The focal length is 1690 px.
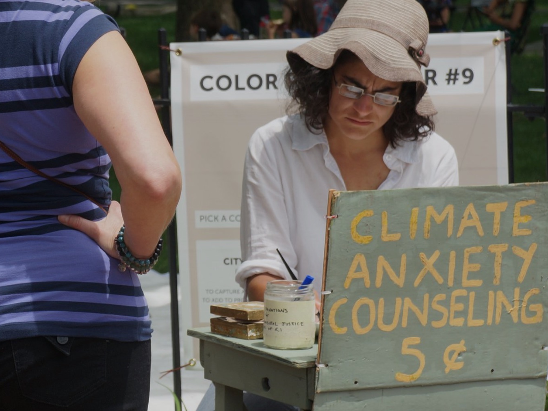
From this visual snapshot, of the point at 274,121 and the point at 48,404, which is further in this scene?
the point at 274,121

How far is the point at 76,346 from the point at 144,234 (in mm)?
216

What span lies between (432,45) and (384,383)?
2.82 meters

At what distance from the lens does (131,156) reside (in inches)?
100

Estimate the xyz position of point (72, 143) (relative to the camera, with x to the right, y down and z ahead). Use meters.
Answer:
(-0.33, -0.10, 2.77)

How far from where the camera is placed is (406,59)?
15.3 ft

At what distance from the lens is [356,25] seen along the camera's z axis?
4.82m

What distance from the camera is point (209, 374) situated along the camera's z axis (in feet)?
12.3

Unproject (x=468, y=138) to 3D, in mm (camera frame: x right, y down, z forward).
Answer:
(677, -235, 5898)

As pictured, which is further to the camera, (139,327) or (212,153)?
(212,153)

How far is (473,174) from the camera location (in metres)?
5.92

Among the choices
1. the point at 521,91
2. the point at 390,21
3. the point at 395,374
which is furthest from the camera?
the point at 521,91

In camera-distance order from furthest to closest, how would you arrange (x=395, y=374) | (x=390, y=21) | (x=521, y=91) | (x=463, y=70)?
1. (x=521, y=91)
2. (x=463, y=70)
3. (x=390, y=21)
4. (x=395, y=374)

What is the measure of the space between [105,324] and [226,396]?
3.12 ft

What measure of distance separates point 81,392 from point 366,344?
0.64m

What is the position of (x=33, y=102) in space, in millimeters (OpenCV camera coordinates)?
(-381, -164, 2676)

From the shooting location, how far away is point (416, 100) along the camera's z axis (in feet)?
16.1

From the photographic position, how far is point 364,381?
319 centimetres

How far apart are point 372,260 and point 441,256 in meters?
0.16

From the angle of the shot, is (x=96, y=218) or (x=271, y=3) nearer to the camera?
(x=96, y=218)

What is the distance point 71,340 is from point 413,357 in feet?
2.53

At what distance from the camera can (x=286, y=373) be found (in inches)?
129

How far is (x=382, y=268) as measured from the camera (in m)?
3.15
